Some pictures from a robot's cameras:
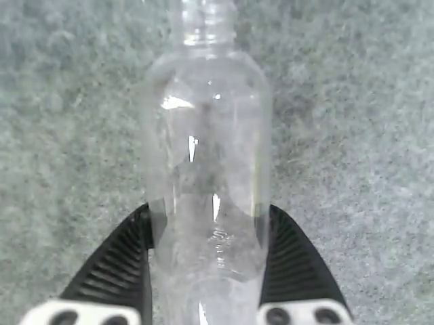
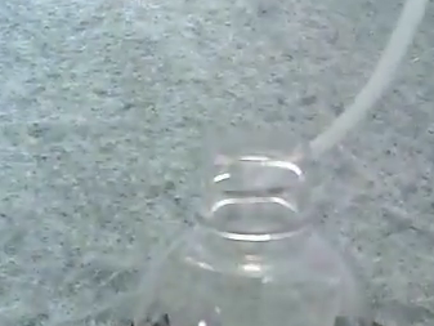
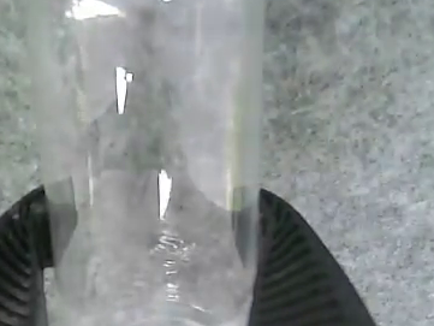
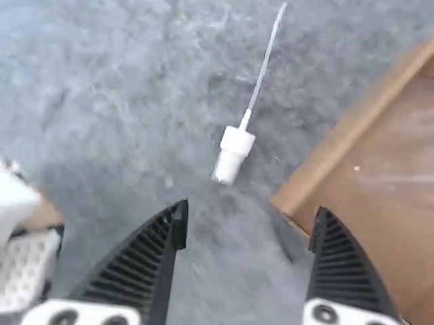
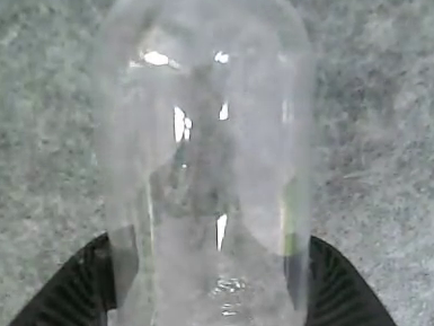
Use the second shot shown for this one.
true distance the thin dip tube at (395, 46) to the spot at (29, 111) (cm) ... 21.4
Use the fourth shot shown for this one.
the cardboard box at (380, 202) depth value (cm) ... 24.0
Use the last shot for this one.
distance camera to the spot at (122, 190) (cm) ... 12.3
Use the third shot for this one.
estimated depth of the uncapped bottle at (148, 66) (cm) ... 12.1
